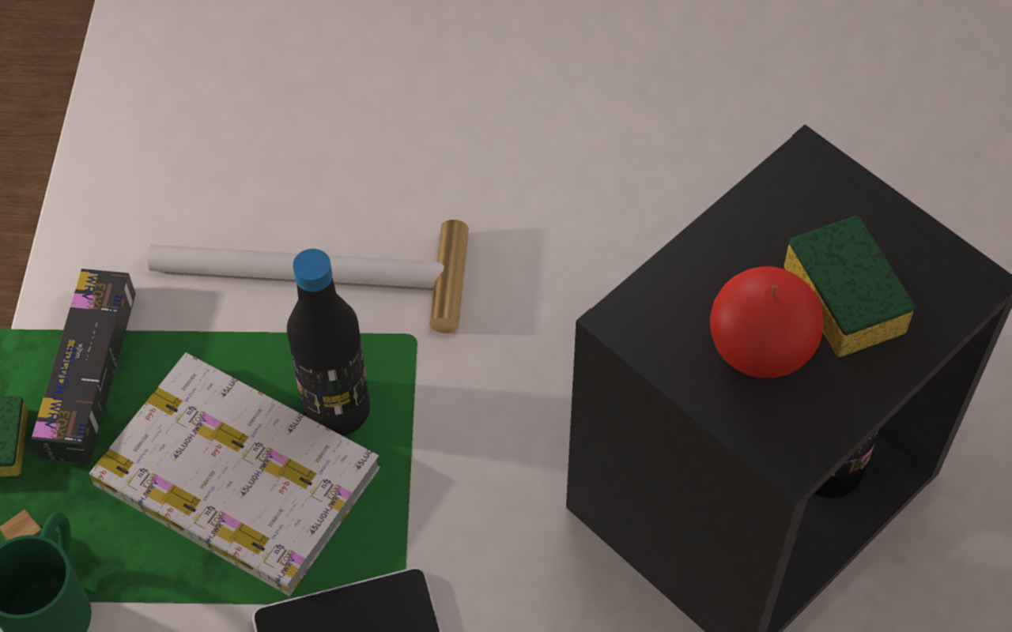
Of the sponge seen at [851, 285] and the hammer seen at [343, 269], the one sitting further away is the hammer.
Seen from the camera, of the surface at [18, 163] and the surface at [588, 473] the further one is the surface at [18, 163].
Seen from the camera, the bottle seen at [326, 348] lies at a depth of 146 centimetres.
From the lens, the box seen at [84, 366] is about 158 centimetres away.
The distance between the lens and the surface at [567, 372] is 161 centimetres.
The distance between the lens and the surface at [919, 486] is 153 centimetres.
Seen from the camera, the surface at [896, 182] lies at a depth of 173 centimetres.
The image puts the surface at [81, 629] at a depth of 147 centimetres.
